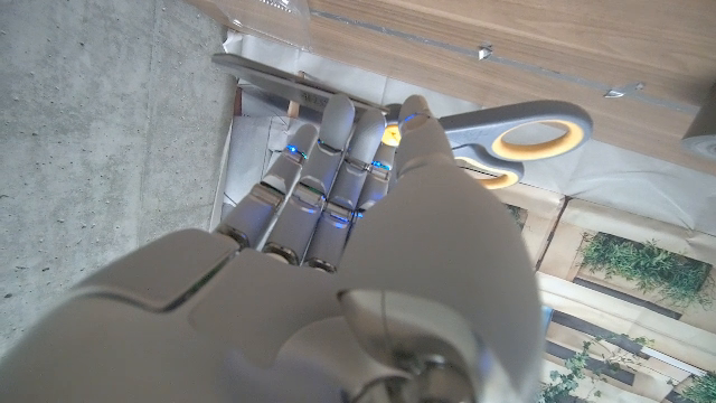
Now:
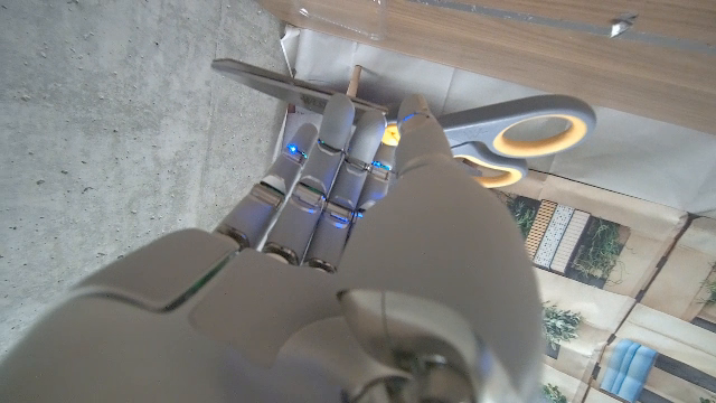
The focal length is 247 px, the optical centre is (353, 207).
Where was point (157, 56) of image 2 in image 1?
[82, 57]
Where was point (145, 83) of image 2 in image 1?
[70, 84]
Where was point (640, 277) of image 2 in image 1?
[537, 249]
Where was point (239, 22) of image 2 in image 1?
[177, 25]
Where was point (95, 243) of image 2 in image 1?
[13, 256]
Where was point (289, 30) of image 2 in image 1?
[231, 35]
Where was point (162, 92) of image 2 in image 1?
[91, 94]
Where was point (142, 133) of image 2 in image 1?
[68, 137]
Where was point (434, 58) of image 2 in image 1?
[368, 68]
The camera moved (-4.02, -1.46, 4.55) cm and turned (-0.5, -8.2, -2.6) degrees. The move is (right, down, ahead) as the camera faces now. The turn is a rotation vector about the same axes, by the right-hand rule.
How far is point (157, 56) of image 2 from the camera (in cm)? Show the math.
In image 1: (82, 57)
Lens distortion: small, but non-square pixels can throw off triangulation
Depth by eye ≈ 45.9 cm
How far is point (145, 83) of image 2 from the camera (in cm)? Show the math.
In image 1: (70, 84)
Lens distortion: small, but non-square pixels can throw off triangulation
Depth by eye ≈ 46.0 cm
